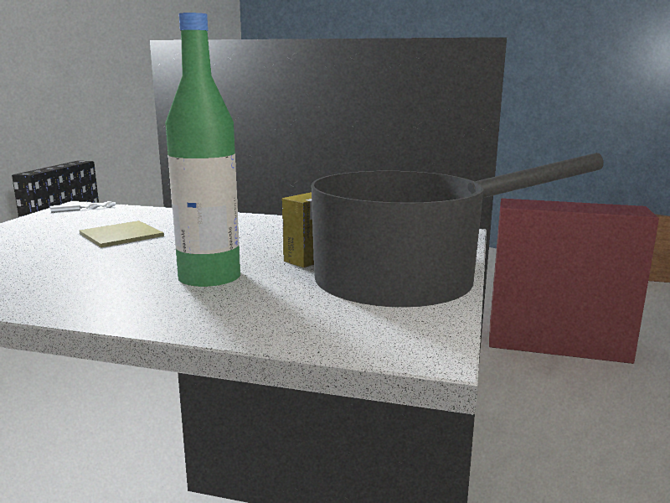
What's the distance to the bottle at pixel x=202, y=168 from the camera position in inches? No need to be exact. 26 in
Work out how far the tile at pixel x=121, y=233 is from the camera's viewpoint. (in inches) No need to be exact. 35 in
Need depth of the pot at pixel x=409, y=235 from the camera. (in inches) No need to be exact. 24 in
Using depth, how far is the tile at pixel x=121, y=233 from point x=495, y=287 in inches? No need to be exact. 77 in
How far does the pot at pixel x=409, y=235 sit from the bottle at pixel x=202, y=168 in inches? No need to be exact. 9 in
What's the distance to point x=375, y=374 from the camera position in inches? No need to be exact. 20 in
in the picture how much farther away point x=495, y=287 is than point x=200, y=187
(in inches) No need to be exact. 74 in
